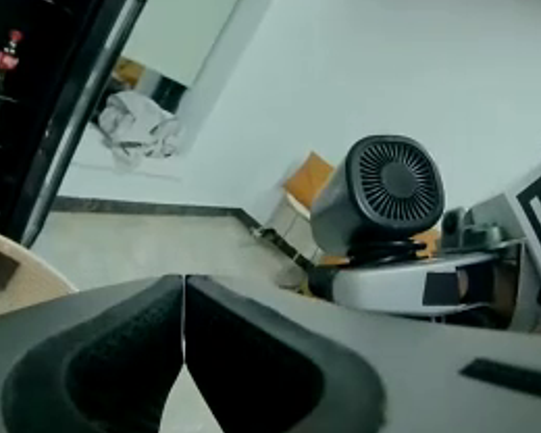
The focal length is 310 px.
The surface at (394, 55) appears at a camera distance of 217.3 centimetres.
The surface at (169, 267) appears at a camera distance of 156.6 centimetres.
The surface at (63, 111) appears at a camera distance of 60.1 centimetres.
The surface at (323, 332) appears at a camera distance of 8.1 centimetres.
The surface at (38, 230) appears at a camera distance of 103.5 centimetres.
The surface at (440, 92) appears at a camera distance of 211.1 centimetres.
